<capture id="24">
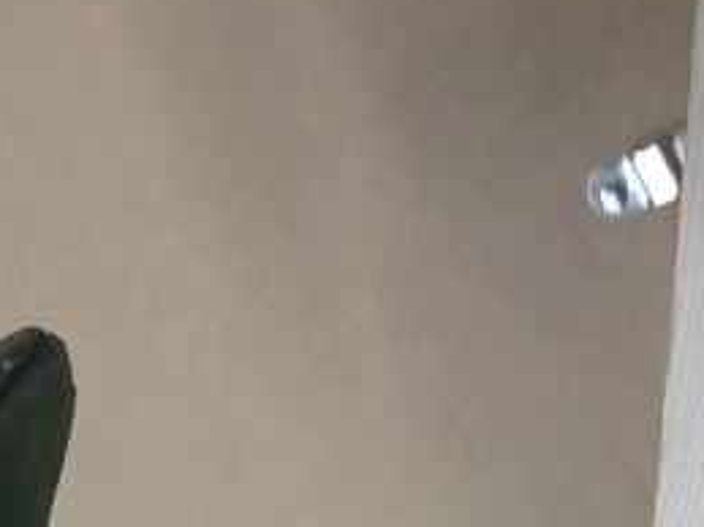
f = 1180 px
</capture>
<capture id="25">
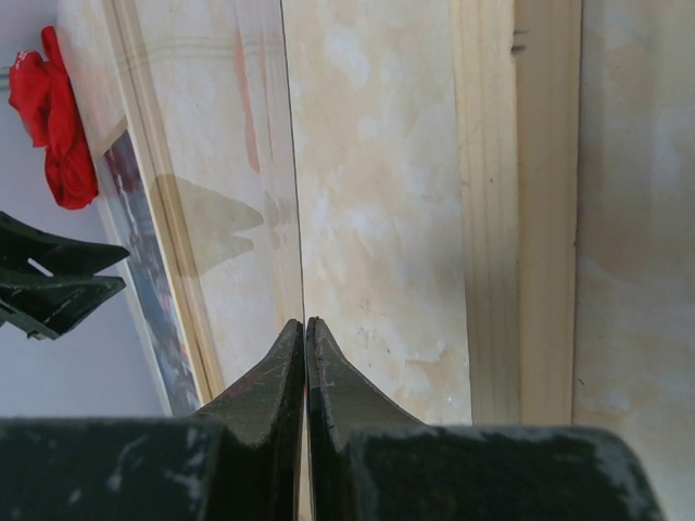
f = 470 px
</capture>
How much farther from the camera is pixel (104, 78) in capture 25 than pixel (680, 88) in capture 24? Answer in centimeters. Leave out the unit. 29.7
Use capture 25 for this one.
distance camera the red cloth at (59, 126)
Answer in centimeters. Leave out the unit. 67.4
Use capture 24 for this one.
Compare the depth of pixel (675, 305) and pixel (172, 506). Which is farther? pixel (172, 506)
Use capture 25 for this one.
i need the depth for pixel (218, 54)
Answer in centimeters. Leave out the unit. 23.0
